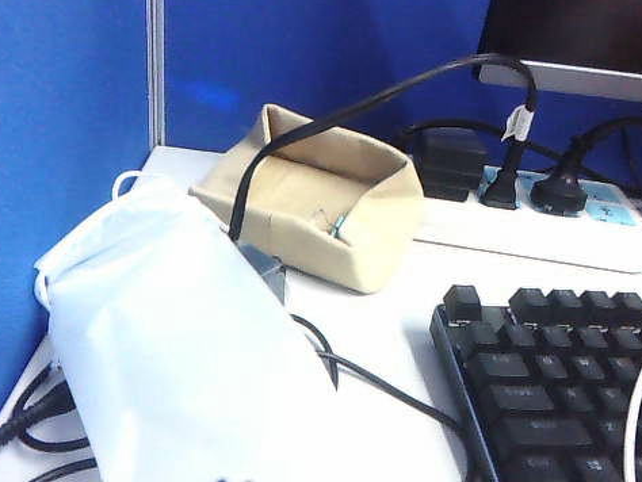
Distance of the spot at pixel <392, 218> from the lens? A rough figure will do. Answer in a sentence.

The depth at the spot at pixel <392, 218> is 40 centimeters.

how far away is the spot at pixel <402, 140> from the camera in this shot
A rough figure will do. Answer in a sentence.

The spot at pixel <402, 140> sits 46 centimeters from the camera.

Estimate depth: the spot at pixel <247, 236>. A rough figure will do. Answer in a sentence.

The distance from the camera to the spot at pixel <247, 236> comes out to 40 centimeters.

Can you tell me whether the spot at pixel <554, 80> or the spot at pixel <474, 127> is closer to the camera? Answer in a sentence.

Of the spot at pixel <554, 80> and the spot at pixel <474, 127>, the shallower in depth is the spot at pixel <554, 80>.

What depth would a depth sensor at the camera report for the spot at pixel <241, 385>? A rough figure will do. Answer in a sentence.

Along the camera's viewing axis, the spot at pixel <241, 385> is 24 centimeters out.

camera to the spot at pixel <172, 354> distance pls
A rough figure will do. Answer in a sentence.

The range from the camera to the spot at pixel <172, 354> is 25 centimeters.

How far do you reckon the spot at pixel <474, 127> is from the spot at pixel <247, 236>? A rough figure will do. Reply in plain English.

Straight-line distance, the spot at pixel <474, 127> to the spot at pixel <247, 236>: 19 centimeters.

